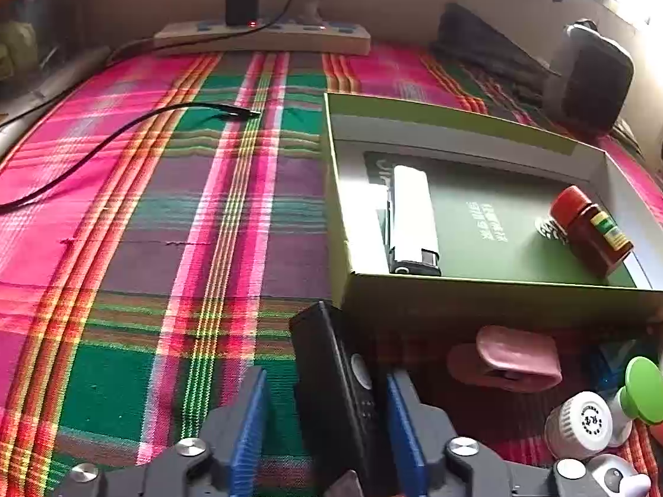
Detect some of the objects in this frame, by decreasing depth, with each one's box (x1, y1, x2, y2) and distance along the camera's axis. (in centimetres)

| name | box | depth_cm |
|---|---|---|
| white power strip | [154, 21, 371, 55] | 35.1 |
| brown bottle with red cap | [550, 186, 633, 278] | 16.9 |
| white lighter | [387, 165, 440, 276] | 16.1 |
| pink plastic clip | [447, 326, 562, 393] | 11.7 |
| white bottle cap | [544, 391, 612, 459] | 10.7 |

